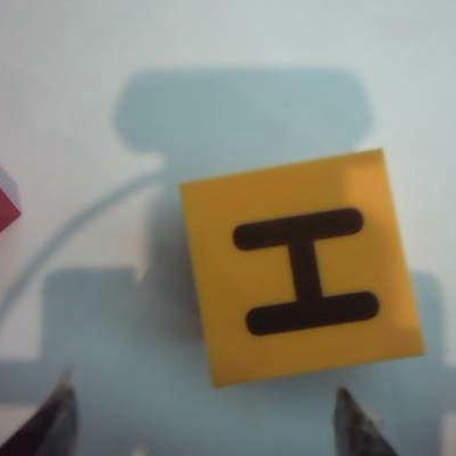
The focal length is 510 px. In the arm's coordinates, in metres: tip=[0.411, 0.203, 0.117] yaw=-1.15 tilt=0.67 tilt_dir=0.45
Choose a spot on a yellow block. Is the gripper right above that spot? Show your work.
Yellow block: at (303, 262)
Where the gripper would land: (217, 371)
Offset right in the image ~ 0.019 m
Offset up in the image ~ 0.025 m
Image right, in the arm's axes = (cos(yaw), sin(yaw)) = (cos(-1.15), sin(-1.15)) = (0.408, -0.913)
Image up, in the arm's axes = (-sin(yaw), cos(yaw)) = (0.913, 0.408)
Move = offset right * image right + offset up * image up = 0.019 * (0.408, -0.913) + 0.025 * (0.913, 0.408) = (0.031, -0.007) m
Goal = tip + move = (0.411, 0.203) + (0.031, -0.007) = (0.442, 0.196) m
Length of the move = sqrt(0.031**2 + (-0.007)**2) = 0.032 m
Lined up (within 0.02 m)? 0.032 >= 0.02, so no
